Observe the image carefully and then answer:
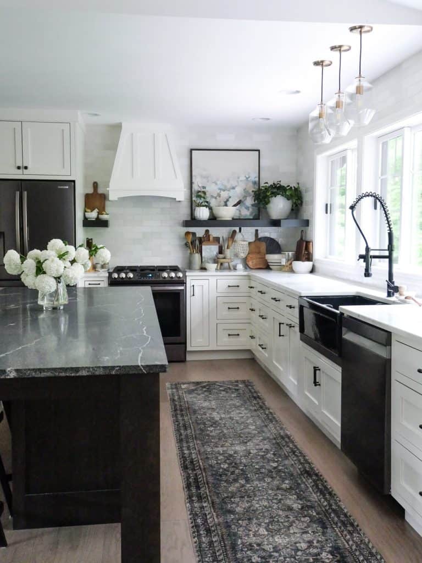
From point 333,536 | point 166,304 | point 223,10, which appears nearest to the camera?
point 333,536

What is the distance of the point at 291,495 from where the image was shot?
2.80 meters

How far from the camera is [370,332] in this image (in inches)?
107

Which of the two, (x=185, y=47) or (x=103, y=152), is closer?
(x=185, y=47)

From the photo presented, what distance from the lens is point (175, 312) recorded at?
5668 mm

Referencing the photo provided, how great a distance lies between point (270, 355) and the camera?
4906 millimetres

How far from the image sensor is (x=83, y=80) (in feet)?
14.3

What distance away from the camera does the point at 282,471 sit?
3082mm

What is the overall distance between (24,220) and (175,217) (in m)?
1.66

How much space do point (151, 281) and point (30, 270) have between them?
107 inches

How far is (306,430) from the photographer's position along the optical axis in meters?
3.73

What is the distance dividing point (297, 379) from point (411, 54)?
2.40 meters

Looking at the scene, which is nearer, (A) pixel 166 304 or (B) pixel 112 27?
(B) pixel 112 27

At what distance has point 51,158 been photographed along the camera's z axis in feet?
18.2

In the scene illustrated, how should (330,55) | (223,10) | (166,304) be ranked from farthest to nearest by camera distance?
1. (166,304)
2. (330,55)
3. (223,10)

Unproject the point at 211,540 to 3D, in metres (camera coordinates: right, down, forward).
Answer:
(0.00, 1.14, 2.40)

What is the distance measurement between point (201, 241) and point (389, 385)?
13.1ft

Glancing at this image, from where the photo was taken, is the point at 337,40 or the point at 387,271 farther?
the point at 387,271

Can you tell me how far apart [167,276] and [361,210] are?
2084mm

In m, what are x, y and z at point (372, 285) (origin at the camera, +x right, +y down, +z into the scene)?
(1.30, 0.03, 4.36)

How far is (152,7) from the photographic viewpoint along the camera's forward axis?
9.92 feet

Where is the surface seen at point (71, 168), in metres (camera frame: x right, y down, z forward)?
(-1.43, -1.16, 5.57)

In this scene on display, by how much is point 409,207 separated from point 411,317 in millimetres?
1523
